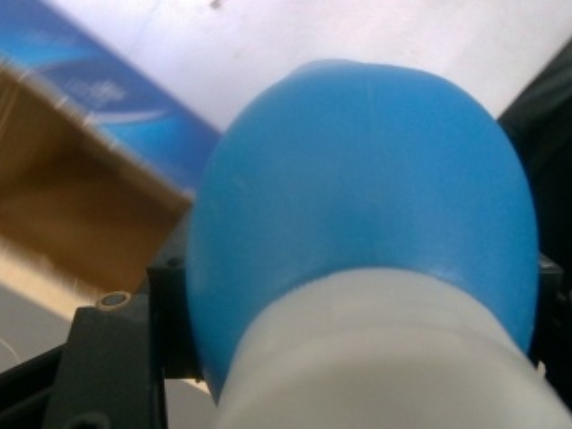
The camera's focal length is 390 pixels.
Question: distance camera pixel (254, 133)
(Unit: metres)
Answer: 0.088 m

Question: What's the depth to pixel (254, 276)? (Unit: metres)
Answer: 0.079 m

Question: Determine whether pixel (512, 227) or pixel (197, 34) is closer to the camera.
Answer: Pixel (512, 227)

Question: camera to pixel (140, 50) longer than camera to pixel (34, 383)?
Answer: Yes

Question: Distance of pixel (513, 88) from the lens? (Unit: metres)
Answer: 0.343 m

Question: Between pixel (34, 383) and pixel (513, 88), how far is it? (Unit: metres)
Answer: 0.397 m

